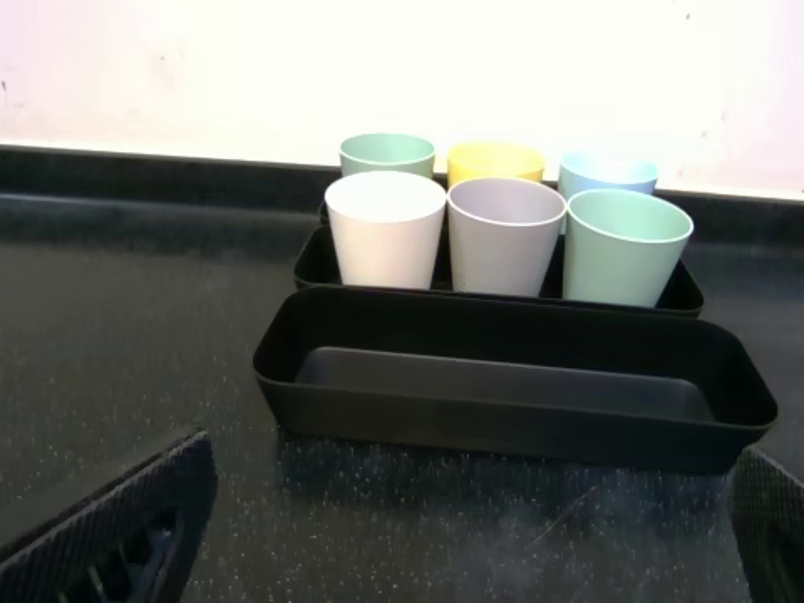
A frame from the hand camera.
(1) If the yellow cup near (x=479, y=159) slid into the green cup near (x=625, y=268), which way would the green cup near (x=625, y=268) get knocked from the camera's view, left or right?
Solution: right
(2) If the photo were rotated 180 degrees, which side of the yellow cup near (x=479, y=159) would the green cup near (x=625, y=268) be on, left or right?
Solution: left
